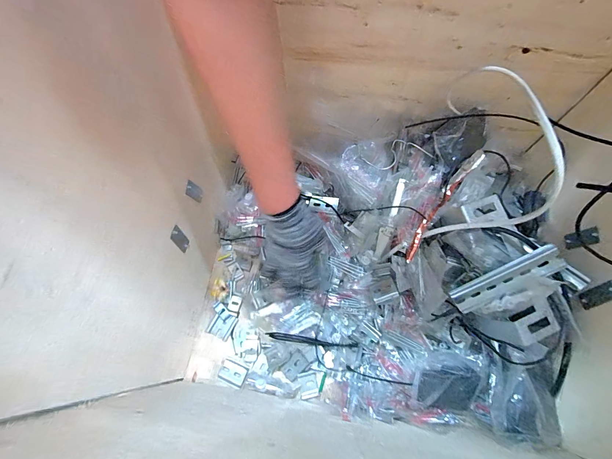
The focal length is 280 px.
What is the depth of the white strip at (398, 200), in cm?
42.0
